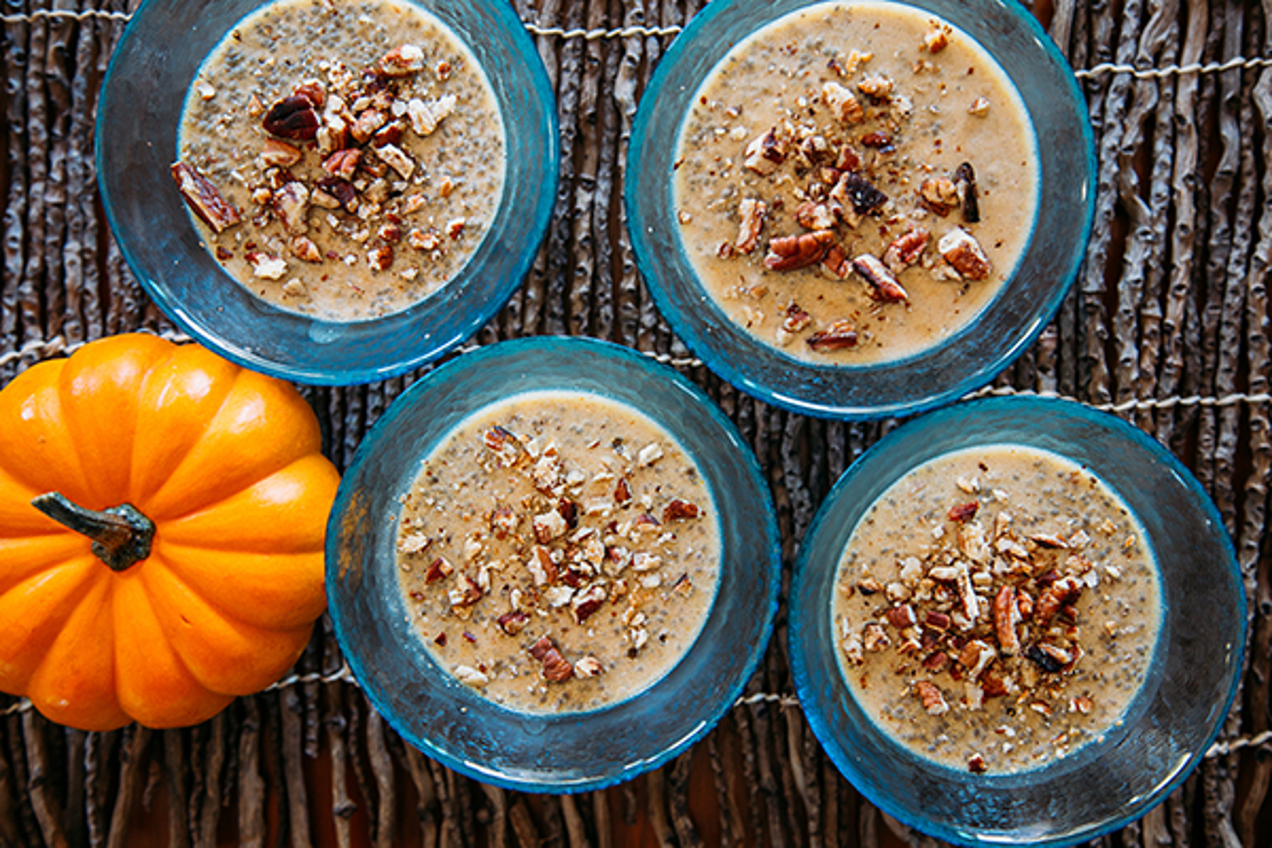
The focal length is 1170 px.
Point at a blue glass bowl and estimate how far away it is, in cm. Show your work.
Location: (475, 715)
Endpoints: (336, 499), (760, 656)
Span in the image = √((760 − 336)² + (656 − 499)²) = 452 px
Physical span ≈ 12.5 cm
Depth = focal length × physical span / span in the image = 1170 × 12.5 / 452 = 32.4 cm
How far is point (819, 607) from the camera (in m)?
0.33
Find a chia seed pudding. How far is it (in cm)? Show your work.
Location: (560, 554)
Endpoints: (408, 609), (709, 495)
Span in the image = √((709 − 408)² + (609 − 495)²) = 322 px
Physical span ≈ 8.9 cm
Depth = focal length × physical span / span in the image = 1170 × 8.9 / 322 = 32.3 cm
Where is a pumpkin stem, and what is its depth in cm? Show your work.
Location: (104, 528)
Endpoints: (32, 499), (149, 550)
Span in the image = √((149 − 32)² + (550 − 499)²) = 128 px
Physical span ≈ 3.4 cm
Depth = focal length × physical span / span in the image = 1170 × 3.4 / 128 = 31.1 cm
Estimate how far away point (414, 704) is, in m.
0.33
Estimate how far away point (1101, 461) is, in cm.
32.3
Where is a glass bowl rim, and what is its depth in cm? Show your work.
Location: (647, 374)
Endpoints: (490, 348), (639, 772)
Span in the image = √((639 − 490)² + (772 − 348)²) = 449 px
Physical span ≈ 12.1 cm
Depth = focal length × physical span / span in the image = 1170 × 12.1 / 449 = 31.5 cm
